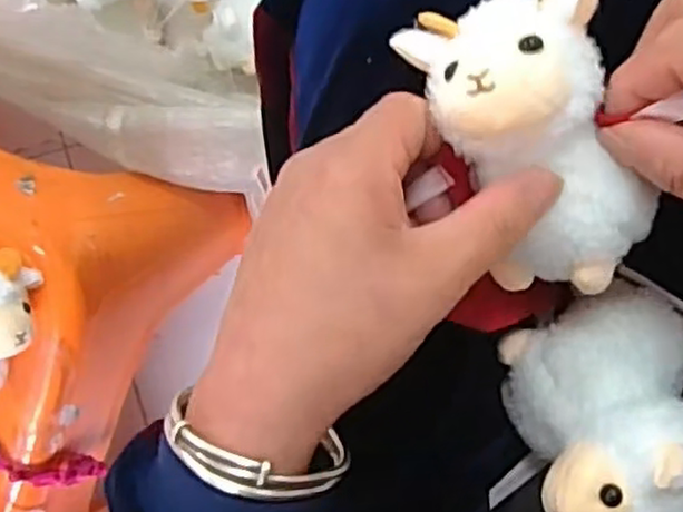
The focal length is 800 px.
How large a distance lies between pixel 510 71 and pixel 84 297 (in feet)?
1.129

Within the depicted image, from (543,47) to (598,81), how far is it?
0.091ft

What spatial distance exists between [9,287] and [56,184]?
5.25 inches

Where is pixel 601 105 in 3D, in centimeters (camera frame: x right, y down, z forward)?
(9.0, -5.2, 27.9)

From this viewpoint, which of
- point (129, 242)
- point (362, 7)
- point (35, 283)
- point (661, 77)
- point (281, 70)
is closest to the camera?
point (661, 77)

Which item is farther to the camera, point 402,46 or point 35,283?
point 35,283

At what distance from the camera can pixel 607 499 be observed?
0.291 meters

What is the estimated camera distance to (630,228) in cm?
28.9

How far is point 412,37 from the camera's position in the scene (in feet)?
0.961

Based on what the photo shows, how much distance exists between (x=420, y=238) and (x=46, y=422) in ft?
1.126

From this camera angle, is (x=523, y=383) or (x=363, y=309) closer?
(x=363, y=309)

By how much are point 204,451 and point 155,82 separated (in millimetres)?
436

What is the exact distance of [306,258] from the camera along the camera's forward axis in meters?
0.262

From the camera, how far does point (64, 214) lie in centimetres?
52.7

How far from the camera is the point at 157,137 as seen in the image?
25.14 inches

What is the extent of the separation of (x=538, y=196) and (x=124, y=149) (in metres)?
0.445

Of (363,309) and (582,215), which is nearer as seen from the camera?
(363,309)

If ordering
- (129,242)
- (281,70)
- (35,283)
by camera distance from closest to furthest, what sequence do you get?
(281,70) → (35,283) → (129,242)

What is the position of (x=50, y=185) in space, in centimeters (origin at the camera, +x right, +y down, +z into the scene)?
(-20.8, -5.1, 56.9)

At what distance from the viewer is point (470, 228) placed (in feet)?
0.892

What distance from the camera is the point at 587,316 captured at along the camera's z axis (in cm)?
33.7

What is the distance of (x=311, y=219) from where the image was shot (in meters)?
0.264

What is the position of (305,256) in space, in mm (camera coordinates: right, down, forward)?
(-12, 0, 262)
